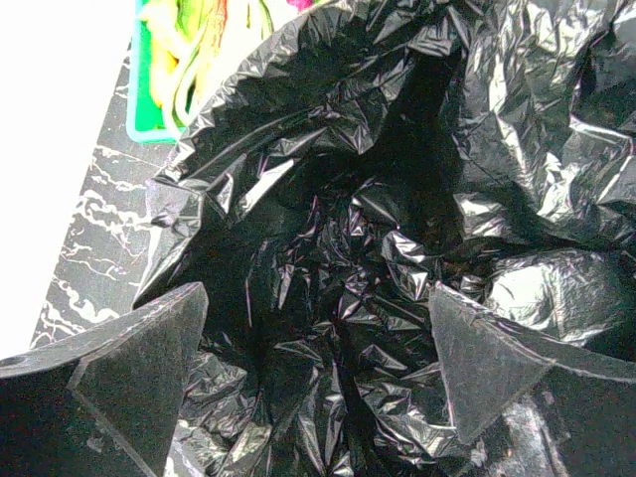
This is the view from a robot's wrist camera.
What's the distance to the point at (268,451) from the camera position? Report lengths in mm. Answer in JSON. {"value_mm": 161}
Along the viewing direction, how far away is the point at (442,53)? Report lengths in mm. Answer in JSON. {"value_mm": 160}
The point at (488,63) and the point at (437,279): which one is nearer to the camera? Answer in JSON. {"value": "point at (488,63)"}
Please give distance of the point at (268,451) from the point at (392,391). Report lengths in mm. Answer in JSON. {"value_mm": 88}
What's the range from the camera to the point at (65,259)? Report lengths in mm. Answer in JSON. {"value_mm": 545}
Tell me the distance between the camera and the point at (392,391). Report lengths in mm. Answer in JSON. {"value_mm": 222}
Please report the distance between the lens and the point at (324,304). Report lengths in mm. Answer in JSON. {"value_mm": 278}
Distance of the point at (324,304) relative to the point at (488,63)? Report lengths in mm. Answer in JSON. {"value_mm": 186}
